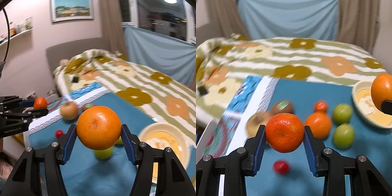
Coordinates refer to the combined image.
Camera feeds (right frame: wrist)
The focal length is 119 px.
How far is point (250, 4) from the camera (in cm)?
114.5
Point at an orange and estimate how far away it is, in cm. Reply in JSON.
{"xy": [386, 91], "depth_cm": 10.7}
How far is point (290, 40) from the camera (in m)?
1.15
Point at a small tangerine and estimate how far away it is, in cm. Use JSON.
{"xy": [320, 106], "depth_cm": 29.3}
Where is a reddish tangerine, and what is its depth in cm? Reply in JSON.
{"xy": [284, 132], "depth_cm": 9.4}
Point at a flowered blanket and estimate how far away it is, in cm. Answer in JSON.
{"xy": [285, 57], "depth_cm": 92.6}
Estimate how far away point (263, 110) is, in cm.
33.0
